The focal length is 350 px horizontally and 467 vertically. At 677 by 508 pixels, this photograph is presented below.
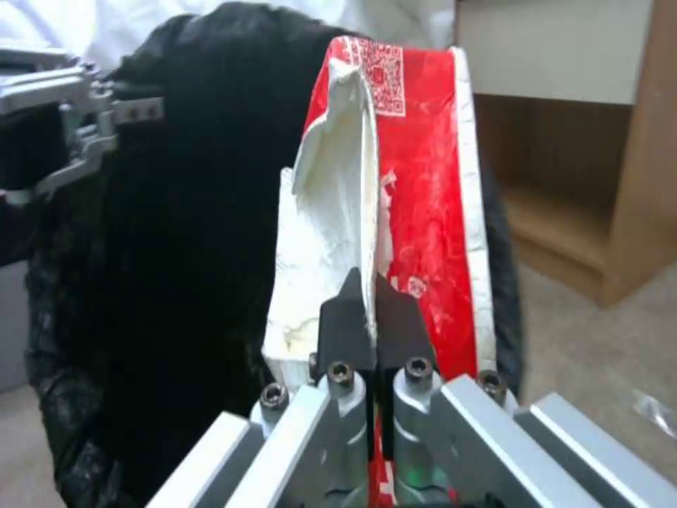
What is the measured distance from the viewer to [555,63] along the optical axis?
604 millimetres

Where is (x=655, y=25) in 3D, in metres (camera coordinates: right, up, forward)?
(0.446, 0.236, 0.487)

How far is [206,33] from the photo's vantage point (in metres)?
0.230

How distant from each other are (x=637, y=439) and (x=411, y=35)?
63.8 centimetres

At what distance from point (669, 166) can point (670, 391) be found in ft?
1.008

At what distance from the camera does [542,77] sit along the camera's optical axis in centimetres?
63.0

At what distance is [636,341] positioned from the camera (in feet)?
1.856

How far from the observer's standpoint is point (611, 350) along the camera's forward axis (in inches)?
21.86

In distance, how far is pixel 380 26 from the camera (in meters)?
0.702

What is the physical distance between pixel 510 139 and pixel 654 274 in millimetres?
401

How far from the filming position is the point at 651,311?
614 mm

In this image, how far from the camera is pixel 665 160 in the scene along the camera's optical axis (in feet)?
1.948

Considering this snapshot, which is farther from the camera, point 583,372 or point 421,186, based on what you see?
point 583,372

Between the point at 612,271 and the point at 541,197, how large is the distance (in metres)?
0.282

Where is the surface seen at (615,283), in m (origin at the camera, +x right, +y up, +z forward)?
(0.501, -0.048, 0.620)

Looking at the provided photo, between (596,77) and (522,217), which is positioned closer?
(596,77)

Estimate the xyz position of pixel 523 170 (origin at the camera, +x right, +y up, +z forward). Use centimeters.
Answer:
(53.1, 16.9, 99.2)

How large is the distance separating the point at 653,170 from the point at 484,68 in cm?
33.0

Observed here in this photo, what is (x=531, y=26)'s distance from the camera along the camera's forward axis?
24.65 inches

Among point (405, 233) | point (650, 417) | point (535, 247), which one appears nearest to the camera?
point (405, 233)

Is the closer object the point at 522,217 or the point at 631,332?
the point at 631,332

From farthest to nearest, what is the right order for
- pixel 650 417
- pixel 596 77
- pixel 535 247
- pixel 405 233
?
pixel 535 247, pixel 596 77, pixel 650 417, pixel 405 233

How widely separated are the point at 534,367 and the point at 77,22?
0.794 meters
